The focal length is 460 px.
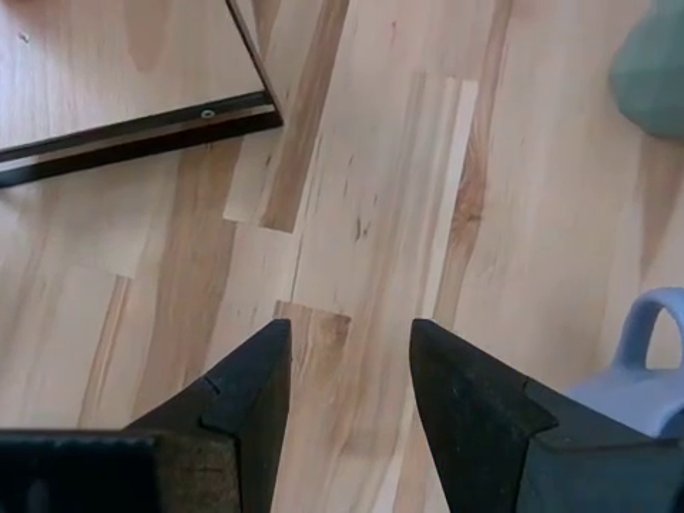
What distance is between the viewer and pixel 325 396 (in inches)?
10.11

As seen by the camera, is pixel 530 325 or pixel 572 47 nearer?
pixel 530 325

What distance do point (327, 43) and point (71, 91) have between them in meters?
0.15

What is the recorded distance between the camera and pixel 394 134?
10.93 inches

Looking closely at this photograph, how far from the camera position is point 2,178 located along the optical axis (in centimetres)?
27.6

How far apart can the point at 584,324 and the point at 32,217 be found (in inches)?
13.21

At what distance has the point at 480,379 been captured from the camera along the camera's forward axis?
75 millimetres

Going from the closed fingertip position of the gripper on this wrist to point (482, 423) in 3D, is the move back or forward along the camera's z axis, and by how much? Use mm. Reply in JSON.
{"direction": "back", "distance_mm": 38}

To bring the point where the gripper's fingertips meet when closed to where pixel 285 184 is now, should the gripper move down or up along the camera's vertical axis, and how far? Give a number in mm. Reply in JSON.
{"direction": "up", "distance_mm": 63}

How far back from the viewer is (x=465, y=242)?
26.6 centimetres

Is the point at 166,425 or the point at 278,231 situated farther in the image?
the point at 278,231

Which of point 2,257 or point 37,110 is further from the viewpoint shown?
point 2,257

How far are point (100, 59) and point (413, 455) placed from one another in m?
0.28

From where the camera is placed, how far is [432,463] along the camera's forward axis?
249 millimetres

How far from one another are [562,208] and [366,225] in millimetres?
110

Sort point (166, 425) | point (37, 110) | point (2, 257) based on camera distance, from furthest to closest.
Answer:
point (2, 257) > point (37, 110) > point (166, 425)

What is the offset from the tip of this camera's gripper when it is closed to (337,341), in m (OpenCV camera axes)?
(-0.007, 0.028, 0.151)

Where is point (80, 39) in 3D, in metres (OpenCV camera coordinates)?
(-0.145, -0.121, 0.247)

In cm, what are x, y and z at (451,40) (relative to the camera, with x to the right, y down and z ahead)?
(6.6, -13.1, 28.5)

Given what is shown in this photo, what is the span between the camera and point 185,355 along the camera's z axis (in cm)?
26.3

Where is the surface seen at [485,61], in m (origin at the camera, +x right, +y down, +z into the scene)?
(0.086, -0.117, 0.282)

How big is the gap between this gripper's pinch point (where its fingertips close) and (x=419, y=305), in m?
0.16

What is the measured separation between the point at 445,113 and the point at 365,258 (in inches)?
3.91

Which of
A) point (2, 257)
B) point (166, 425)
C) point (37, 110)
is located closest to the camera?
point (166, 425)

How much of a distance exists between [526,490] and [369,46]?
27.7cm

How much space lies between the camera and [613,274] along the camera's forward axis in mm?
260

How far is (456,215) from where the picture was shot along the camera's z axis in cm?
26.9
